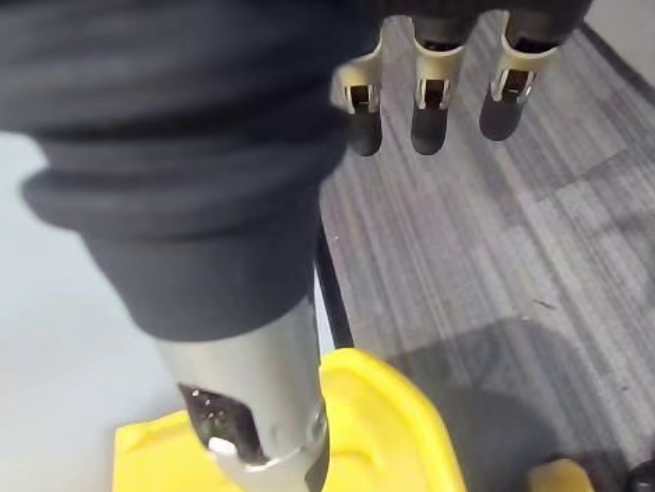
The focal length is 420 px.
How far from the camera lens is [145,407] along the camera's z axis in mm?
482

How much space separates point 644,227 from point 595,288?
10.2cm

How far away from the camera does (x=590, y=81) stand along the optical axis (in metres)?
0.624

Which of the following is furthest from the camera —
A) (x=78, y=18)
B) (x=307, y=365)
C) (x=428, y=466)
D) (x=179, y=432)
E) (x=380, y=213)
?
(x=380, y=213)

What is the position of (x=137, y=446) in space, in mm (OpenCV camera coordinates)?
(-172, 182, 398)

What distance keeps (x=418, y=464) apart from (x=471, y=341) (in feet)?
1.495

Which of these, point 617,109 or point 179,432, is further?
point 617,109

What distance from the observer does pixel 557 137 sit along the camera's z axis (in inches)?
25.21

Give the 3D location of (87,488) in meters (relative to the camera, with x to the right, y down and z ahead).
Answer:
(-0.220, 0.223, 0.404)

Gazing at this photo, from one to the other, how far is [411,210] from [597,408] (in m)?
0.438

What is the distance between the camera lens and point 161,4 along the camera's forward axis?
0.040 metres

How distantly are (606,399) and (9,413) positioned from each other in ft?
2.131

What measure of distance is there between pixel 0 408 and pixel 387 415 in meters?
0.359

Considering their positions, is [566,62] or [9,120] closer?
[9,120]

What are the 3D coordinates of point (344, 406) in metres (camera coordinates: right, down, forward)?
(0.011, 0.100, 0.264)

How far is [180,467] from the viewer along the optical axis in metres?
0.346

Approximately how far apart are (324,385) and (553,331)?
1.425ft

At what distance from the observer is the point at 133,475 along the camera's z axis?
0.387 m

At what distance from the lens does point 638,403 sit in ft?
1.595

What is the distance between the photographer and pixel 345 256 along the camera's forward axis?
2.904ft

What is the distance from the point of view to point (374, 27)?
6.2cm

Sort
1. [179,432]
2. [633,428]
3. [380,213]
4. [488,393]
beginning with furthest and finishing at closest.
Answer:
[380,213], [488,393], [633,428], [179,432]

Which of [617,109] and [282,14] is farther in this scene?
[617,109]
